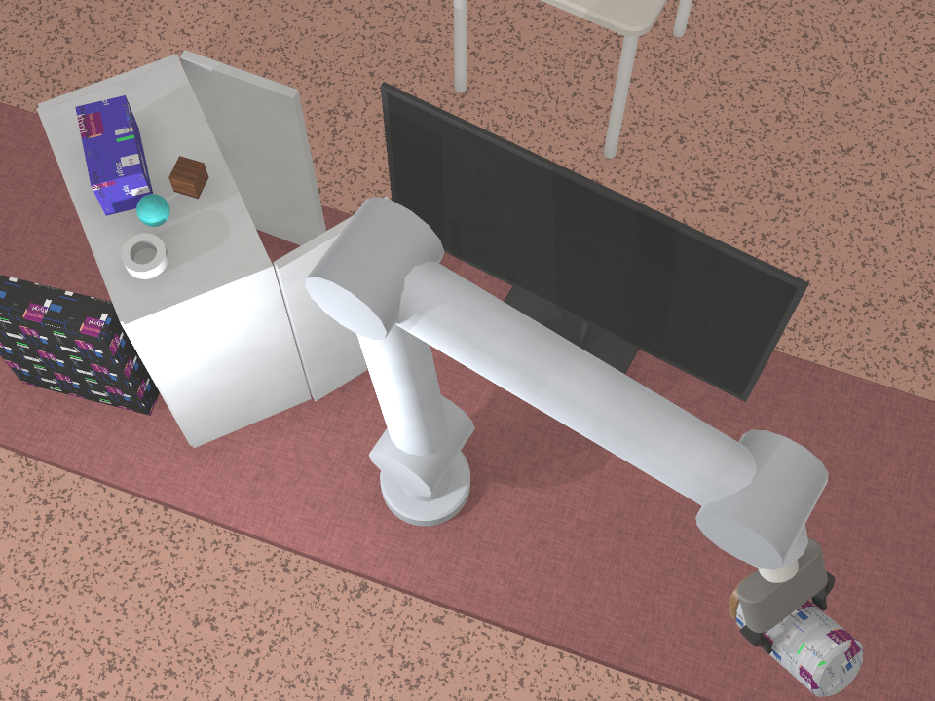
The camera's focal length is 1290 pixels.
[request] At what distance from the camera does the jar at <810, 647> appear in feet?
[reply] 4.7
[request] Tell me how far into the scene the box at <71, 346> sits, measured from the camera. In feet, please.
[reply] 5.7
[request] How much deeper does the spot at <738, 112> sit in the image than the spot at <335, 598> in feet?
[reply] 1.5
